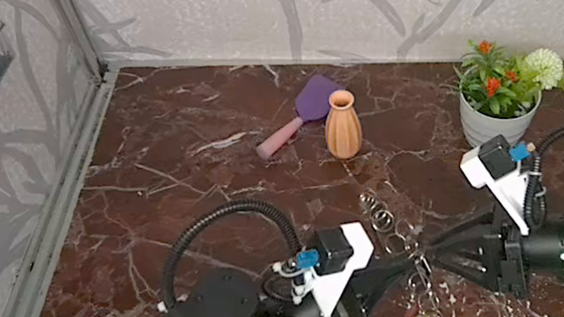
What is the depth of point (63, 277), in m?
0.959
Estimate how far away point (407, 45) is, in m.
1.244
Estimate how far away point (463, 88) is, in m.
1.036
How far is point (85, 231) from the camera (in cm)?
100.8
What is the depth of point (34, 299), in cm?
95.8
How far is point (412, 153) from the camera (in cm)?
110.6
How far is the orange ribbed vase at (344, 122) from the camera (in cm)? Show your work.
Edge pixels: (344, 85), (344, 159)
Physical span ≈ 12.6 cm
Span in pixels = 159 − 85 = 74 px
Focal length ≈ 650 px
Depth = focal length × physical span / span in pixels = 650 × 12.6 / 74 = 110.7 cm
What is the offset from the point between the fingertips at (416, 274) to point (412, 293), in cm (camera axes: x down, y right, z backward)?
2.3, -0.3, -1.5
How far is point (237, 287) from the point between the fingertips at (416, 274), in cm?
19.2
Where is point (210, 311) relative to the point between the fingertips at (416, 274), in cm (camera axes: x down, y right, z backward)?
0.0, -17.3, 12.7
